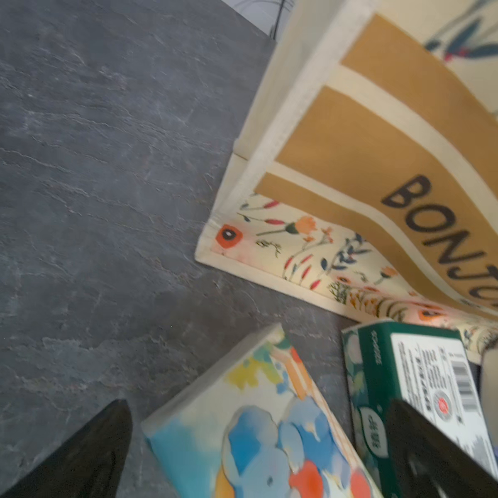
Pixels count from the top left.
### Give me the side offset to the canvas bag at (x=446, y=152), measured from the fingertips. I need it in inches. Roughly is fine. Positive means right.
3

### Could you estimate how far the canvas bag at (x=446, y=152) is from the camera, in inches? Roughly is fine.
5

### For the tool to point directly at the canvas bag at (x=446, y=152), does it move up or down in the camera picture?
up

